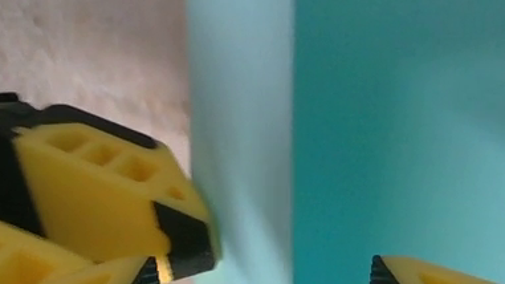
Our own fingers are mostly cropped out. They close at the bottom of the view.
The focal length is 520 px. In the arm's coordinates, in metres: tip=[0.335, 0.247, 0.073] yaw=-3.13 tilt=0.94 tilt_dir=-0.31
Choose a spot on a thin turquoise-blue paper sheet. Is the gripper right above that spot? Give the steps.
Thin turquoise-blue paper sheet: at (363, 39)
Spot straight below the gripper: (453, 200)
Offset right in the picture ≈ -0.029 m
Offset up in the picture ≈ 0.037 m
Picture right, in the arm's axes = (cos(yaw), sin(yaw)) = (cos(-3.13), sin(-3.13)) = (-1.000, -0.012)
Picture up, in the arm's axes = (-sin(yaw), cos(yaw)) = (0.012, -1.000)
Move = offset right × picture right + offset up × picture up = -0.029 × (-1.000, -0.012) + 0.037 × (0.012, -1.000) = (0.029, -0.037) m
Target = tip + move = (0.335, 0.247) + (0.029, -0.037) = (0.364, 0.210) m
Length of the move = √(0.029² + (-0.037)²) = 0.047 m
Lined up (within 0.02 m)? 0.047 ≥ 0.02, so no
